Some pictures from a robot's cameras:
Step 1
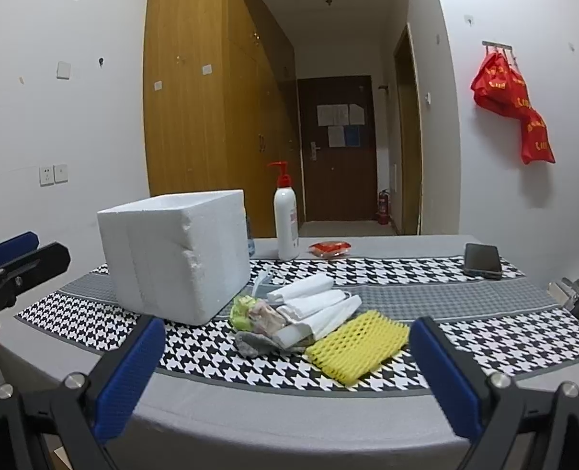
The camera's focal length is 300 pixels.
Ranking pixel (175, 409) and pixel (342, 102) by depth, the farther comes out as pixel (342, 102).
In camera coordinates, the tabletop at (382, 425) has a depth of 19.9 centimetres.
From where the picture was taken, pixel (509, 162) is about 120.1 centimetres away.
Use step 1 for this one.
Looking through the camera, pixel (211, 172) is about 167.4 centimetres away.
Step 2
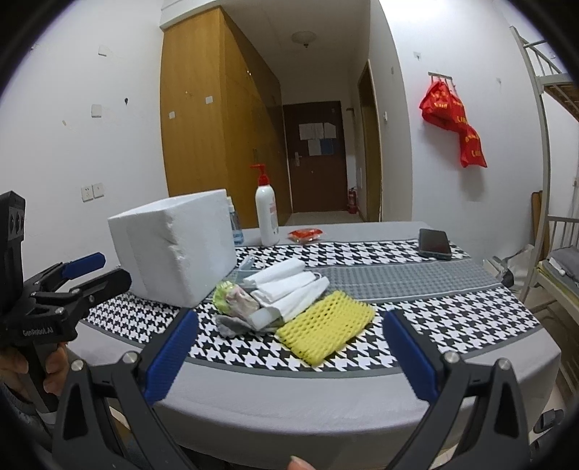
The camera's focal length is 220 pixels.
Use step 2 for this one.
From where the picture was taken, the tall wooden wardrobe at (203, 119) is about 138.6 centimetres away.
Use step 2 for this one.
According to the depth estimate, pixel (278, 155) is 321.9 centimetres from the camera.
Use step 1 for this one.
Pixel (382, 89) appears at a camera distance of 353.9 centimetres.
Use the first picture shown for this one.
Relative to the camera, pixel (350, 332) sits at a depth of 31.9 centimetres.
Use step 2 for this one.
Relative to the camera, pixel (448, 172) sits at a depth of 115.3 centimetres.
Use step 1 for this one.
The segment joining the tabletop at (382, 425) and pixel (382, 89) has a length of 415.1 centimetres.
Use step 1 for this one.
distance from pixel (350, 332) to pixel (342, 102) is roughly 398.7 centimetres
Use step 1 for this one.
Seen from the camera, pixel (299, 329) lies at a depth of 31.4 centimetres.
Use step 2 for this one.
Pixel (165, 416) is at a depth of 16.0 centimetres.
